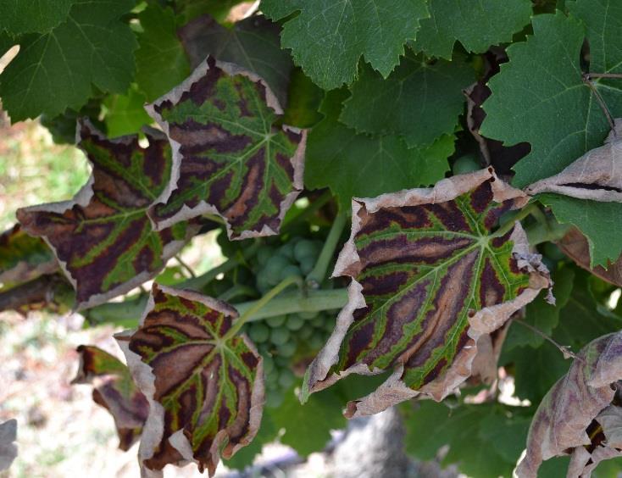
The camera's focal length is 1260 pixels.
### What's the distance to the grapevine leaf at [426, 287] from the camera position?
[1] 104.8 cm [2] 59.8 cm
[2]

### The grapevine leaf at [426, 287], length end to end?
[1] 30.1 cm [2] 45.9 cm [3] 19.8 cm [4] 13.0 cm
[4]

